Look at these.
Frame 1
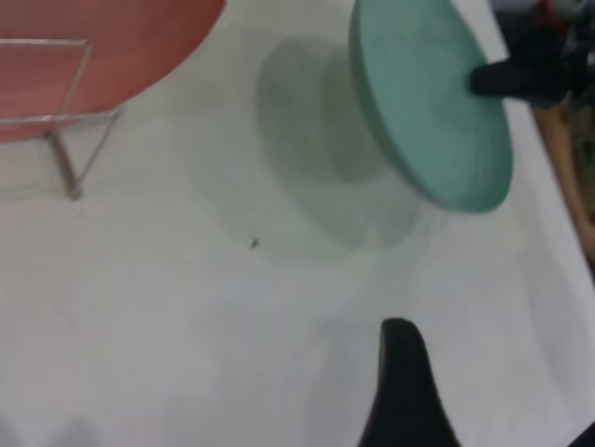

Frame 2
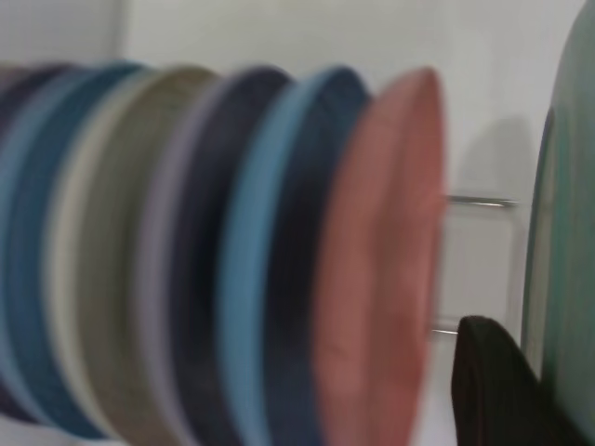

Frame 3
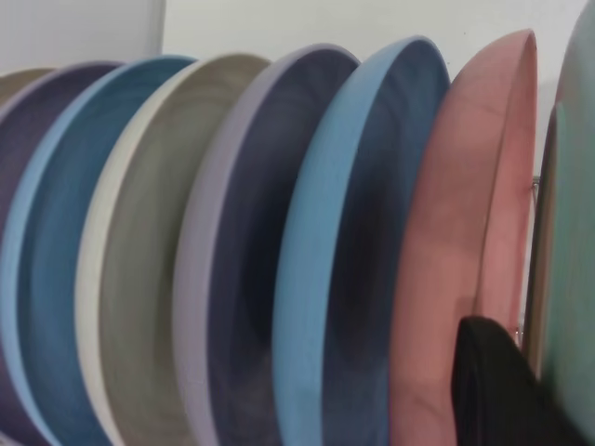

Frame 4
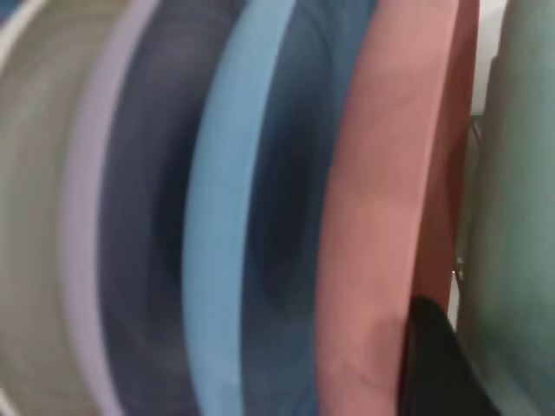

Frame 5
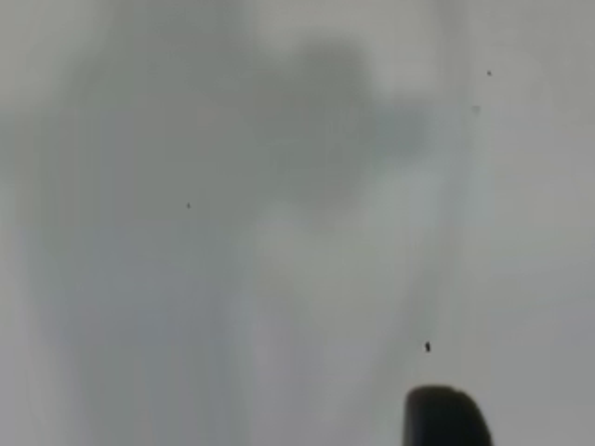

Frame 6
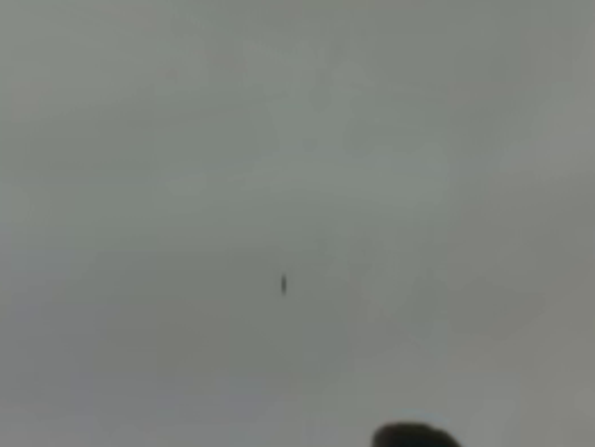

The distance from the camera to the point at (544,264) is 51.4 cm.
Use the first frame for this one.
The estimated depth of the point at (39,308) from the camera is 30.6 cm.
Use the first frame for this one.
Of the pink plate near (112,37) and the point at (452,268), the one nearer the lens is the pink plate near (112,37).
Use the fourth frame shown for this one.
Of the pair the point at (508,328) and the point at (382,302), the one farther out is the point at (508,328).
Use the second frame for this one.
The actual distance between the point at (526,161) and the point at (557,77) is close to 5.2 cm.
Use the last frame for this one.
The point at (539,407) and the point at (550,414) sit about 0.4 cm from each other.
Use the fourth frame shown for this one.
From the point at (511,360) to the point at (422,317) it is 3.3 cm.
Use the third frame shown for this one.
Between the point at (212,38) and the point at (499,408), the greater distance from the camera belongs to the point at (212,38).
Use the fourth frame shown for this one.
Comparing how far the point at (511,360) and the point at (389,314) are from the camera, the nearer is the point at (389,314).
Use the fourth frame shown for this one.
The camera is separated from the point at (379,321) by 9.9 cm.
